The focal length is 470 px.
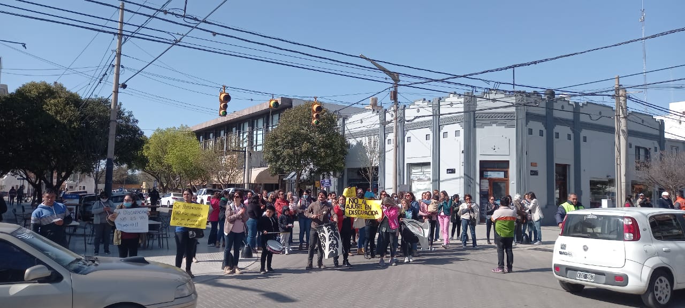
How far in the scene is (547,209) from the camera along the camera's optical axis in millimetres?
26781

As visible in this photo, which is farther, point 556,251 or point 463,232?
point 463,232

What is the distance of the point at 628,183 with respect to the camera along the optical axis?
59.7ft

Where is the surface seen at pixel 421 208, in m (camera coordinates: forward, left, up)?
(14.44, -2.44, -1.67)

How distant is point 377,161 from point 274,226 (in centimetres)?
2063

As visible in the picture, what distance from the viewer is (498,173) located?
85.4 ft

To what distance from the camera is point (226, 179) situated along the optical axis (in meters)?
44.4

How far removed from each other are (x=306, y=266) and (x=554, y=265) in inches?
220

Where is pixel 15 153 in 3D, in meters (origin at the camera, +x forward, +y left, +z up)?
(26.73, 18.59, 0.02)

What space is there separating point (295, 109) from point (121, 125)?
1431 centimetres

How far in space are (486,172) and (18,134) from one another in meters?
25.8

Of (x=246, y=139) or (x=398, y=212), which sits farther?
(x=246, y=139)

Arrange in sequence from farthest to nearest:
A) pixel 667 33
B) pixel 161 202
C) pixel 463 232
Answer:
pixel 161 202, pixel 463 232, pixel 667 33

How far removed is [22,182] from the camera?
58.9 m

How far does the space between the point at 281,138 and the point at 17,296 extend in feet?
93.8

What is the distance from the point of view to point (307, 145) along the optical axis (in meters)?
31.8

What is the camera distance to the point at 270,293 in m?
8.53

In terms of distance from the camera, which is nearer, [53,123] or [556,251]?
[556,251]

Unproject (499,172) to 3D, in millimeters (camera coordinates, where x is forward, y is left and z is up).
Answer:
(26000, -8675, -1020)

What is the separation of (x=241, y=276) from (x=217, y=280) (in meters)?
0.58

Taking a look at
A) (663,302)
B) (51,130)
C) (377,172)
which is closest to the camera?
(663,302)

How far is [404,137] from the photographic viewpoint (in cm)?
2942

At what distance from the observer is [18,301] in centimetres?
439
